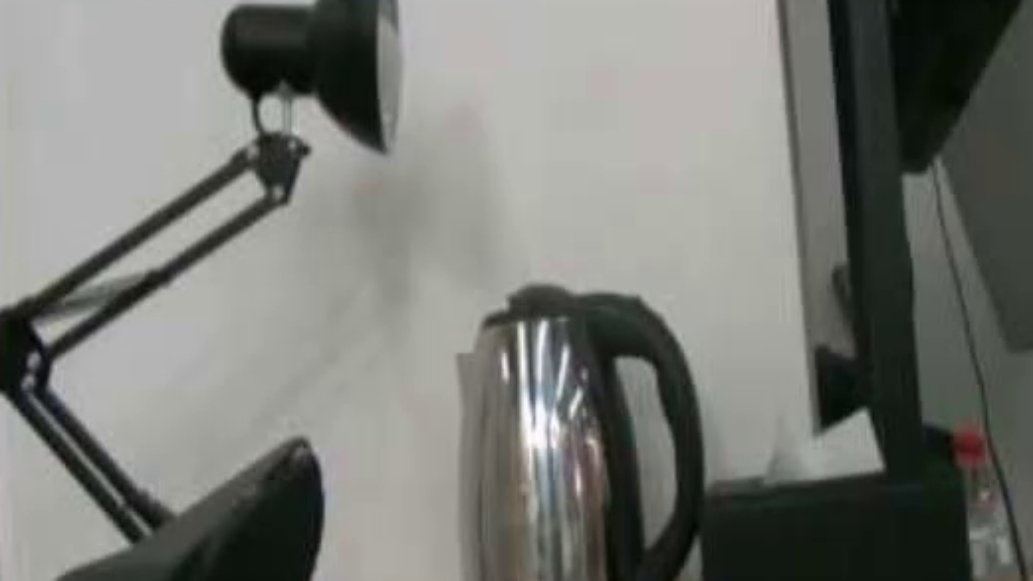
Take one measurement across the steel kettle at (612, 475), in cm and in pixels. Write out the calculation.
Real size: about 19.7 cm
Opposite edges: (460, 475), (702, 475)
Size in pixels = 702 - 460 = 242 px
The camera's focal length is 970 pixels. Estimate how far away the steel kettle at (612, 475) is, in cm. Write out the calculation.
Depth = focal length * real size / size in pixels = 970 * 19.7 / 242 = 79.0 cm
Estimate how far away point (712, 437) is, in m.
0.890
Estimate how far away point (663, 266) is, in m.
0.900
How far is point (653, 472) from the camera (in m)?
0.889
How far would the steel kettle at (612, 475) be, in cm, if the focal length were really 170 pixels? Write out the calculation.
Depth = focal length * real size / size in pixels = 170 * 19.7 / 242 = 13.8 cm
